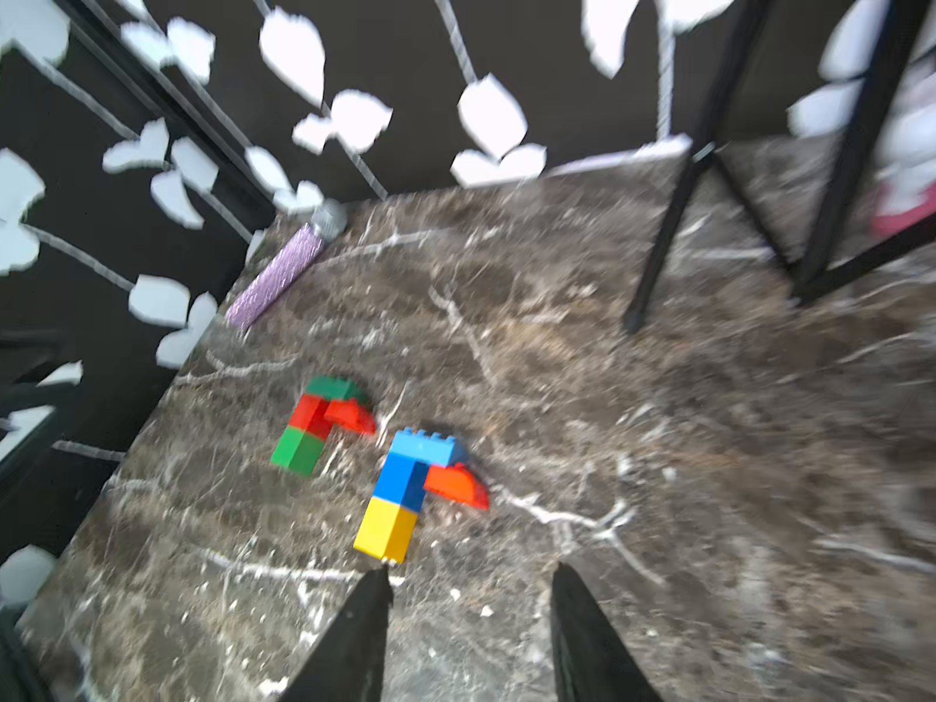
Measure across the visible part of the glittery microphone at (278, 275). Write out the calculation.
True span ≈ 24.1 cm
Endpoints: (234, 325), (341, 206)
Span in the image = √((341 − 234)² + (325 − 206)²) = 160 px
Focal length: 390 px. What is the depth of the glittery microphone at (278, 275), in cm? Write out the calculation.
Depth = focal length × true span ÷ span in the image = 390 × 24.1 ÷ 160 = 58.7 cm
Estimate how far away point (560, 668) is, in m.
0.08
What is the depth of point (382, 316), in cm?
50.6
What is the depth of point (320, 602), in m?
0.35
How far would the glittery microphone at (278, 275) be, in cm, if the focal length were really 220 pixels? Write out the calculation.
Depth = focal length × true span ÷ span in the image = 220 × 24.1 ÷ 160 = 33.1 cm
